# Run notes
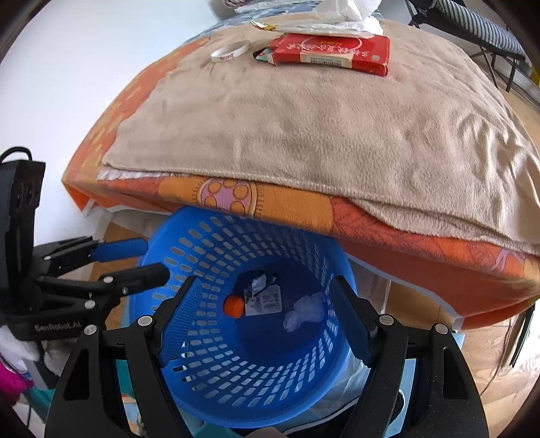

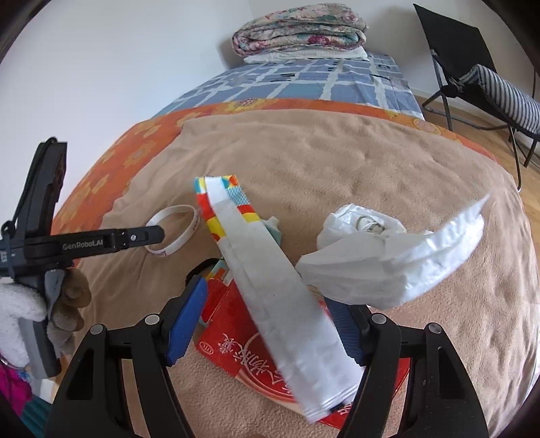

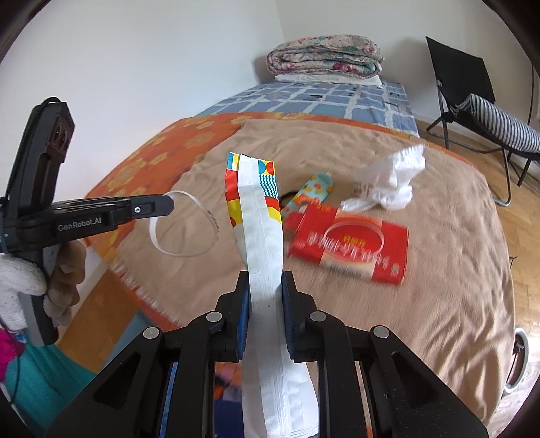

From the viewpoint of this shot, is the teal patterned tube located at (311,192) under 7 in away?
no
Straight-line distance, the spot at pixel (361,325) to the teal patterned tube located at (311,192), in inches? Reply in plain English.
I get 7.6 in.
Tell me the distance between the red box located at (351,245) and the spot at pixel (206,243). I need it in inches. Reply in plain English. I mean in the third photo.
They're about 7.4 in apart.
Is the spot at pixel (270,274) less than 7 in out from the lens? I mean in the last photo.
yes
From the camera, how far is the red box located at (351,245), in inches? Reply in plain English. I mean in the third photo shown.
I'd say 8.5 in.
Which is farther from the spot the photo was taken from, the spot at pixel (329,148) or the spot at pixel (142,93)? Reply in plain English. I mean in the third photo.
Looks like the spot at pixel (142,93).
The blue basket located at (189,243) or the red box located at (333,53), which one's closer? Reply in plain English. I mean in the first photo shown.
The red box.
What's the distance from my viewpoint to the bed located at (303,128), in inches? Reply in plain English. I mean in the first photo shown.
Somewhere near 5.9 in.
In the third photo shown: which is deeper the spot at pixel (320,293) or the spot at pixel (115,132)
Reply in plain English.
The spot at pixel (115,132), I'd say.
